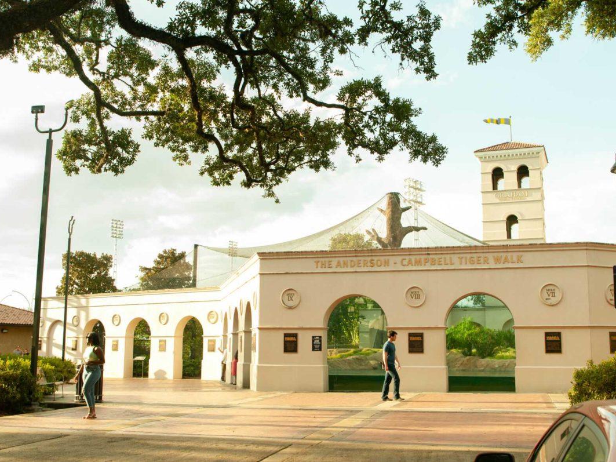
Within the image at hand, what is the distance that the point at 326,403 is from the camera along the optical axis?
16558mm

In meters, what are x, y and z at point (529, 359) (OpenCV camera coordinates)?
(6.51, 3.75, 19.01)

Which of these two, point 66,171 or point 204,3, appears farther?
point 66,171

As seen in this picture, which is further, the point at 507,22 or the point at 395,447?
the point at 507,22

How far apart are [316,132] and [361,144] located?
109cm

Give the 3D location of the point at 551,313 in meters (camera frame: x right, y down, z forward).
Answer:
(7.19, 2.42, 19.09)

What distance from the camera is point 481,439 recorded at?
10.2m

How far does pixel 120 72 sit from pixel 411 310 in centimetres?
1081

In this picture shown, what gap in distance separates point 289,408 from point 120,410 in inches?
153

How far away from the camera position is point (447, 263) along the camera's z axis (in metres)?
19.9

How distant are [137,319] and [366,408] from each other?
22.2 metres

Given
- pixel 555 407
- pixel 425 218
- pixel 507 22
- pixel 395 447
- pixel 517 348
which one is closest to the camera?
pixel 395 447

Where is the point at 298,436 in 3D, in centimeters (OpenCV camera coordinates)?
(-16, 340, 1077)

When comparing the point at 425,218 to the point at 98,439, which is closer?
the point at 98,439

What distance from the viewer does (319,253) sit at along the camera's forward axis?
20.8 metres

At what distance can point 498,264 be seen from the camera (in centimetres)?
1953

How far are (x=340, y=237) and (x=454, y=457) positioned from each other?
15.9 metres

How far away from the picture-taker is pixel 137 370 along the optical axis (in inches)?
1519

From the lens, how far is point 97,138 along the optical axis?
1571 centimetres

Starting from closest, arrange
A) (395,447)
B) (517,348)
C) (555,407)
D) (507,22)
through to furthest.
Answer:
(395,447) < (507,22) < (555,407) < (517,348)

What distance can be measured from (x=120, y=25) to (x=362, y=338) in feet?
61.0

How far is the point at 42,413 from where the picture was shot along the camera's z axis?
46.0 ft

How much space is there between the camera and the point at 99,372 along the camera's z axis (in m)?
13.8
